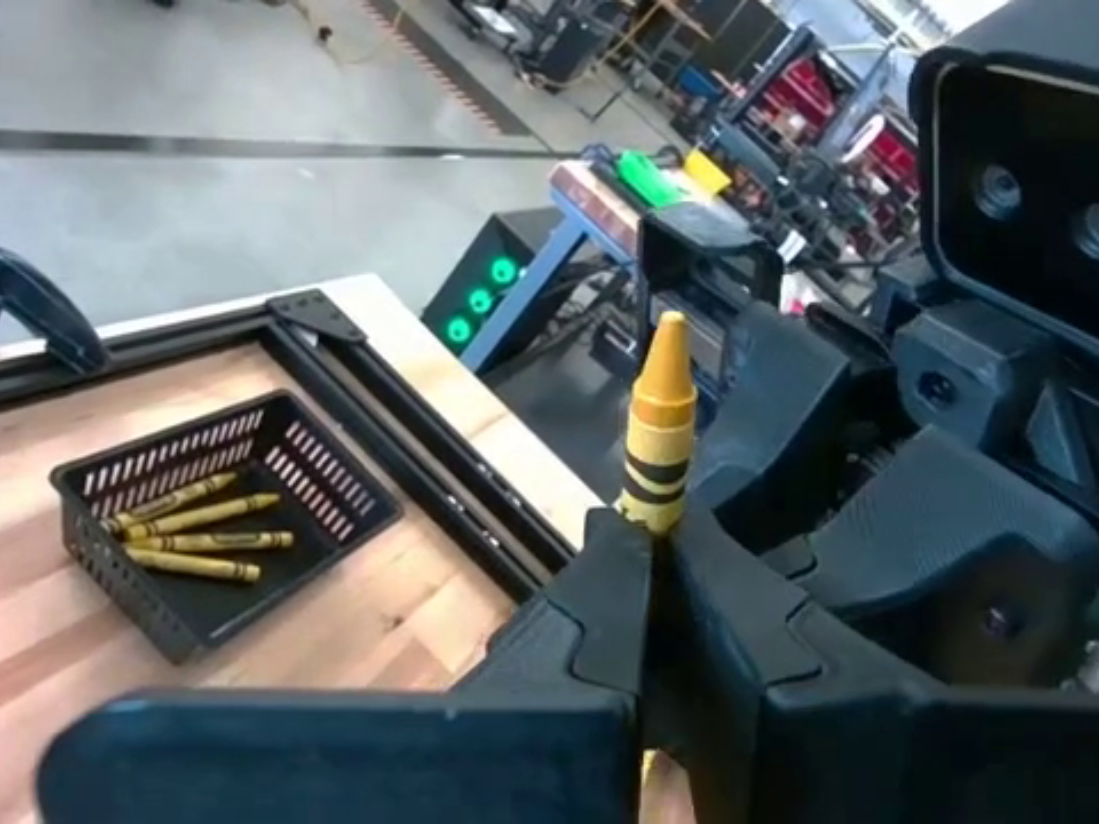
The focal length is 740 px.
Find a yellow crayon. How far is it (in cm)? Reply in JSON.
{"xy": [179, 523], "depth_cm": 40.8}
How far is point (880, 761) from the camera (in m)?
0.043
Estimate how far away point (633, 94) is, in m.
5.694
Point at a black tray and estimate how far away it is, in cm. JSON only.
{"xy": [259, 438], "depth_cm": 46.7}
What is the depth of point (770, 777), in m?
0.060
